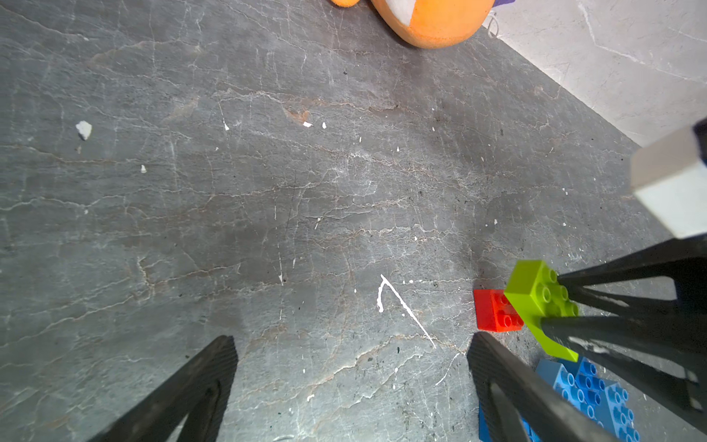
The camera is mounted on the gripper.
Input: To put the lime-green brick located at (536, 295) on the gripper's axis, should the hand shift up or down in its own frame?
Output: down
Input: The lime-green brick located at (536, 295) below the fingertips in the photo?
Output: no
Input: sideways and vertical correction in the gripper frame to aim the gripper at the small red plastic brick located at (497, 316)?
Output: 12.1 centimeters to the right, 7.9 centimeters down
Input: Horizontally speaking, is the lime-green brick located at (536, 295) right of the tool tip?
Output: yes
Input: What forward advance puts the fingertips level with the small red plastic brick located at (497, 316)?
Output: roughly 8.5 centimeters
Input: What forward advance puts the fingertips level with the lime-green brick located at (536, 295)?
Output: roughly 6.6 centimeters
